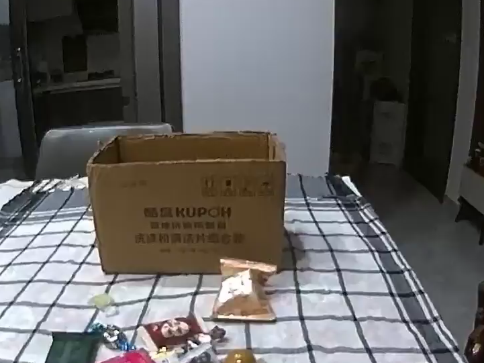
- To reach the dark green packet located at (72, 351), which way would the cardboard box located at (176, 203) need to slide across the image, right or left?
- left
- Is the width of the cardboard box located at (176, 203) small enough for fingers that open to 0.1m? Yes or no?
- no
- Using the cardboard box located at (176, 203) as the anchor, which vertical direction in the image is the dark green packet? Answer up or down.
- down
